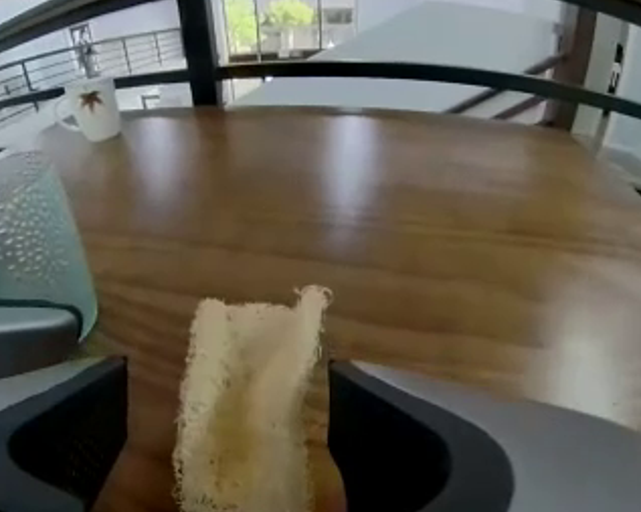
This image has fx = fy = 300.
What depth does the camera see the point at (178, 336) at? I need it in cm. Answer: 14.3 centimeters
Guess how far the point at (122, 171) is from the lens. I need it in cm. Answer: 27.8 centimeters
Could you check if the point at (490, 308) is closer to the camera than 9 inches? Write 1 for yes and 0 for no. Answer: 1
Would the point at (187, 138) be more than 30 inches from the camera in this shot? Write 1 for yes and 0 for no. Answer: 0
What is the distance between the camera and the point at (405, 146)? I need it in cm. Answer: 35.0 centimeters
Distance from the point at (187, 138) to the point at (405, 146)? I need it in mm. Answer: 273 millimeters
